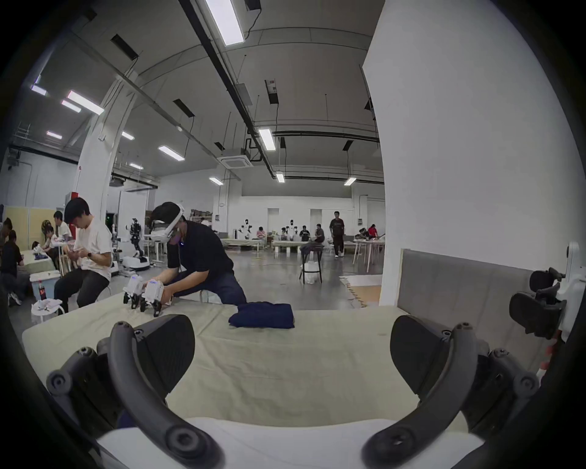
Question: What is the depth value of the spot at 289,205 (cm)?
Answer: 784.6cm.

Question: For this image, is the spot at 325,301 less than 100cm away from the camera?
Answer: No.

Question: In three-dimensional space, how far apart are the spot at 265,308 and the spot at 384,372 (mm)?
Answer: 623mm.

